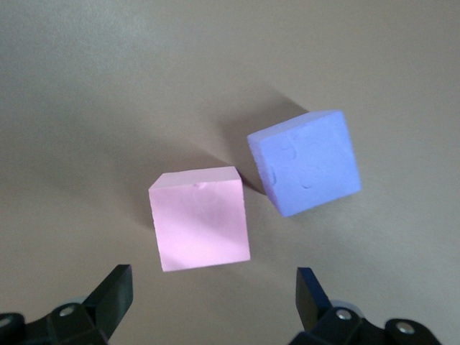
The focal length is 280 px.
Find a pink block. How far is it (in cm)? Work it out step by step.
Pixel: (197, 205)
Opposite edges: (154, 223), (244, 212)
Apparent size = sqrt((244 - 154)**2 + (223 - 212)**2) = 91 px
Actual size ~ 6.0 cm
Depth = focal length * actual size / apparent size = 280 * 6.0 / 91 = 18.5 cm
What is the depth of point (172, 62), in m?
0.225
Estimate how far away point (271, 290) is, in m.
0.269
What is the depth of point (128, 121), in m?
0.230
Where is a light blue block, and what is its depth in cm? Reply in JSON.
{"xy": [304, 156], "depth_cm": 18.6}
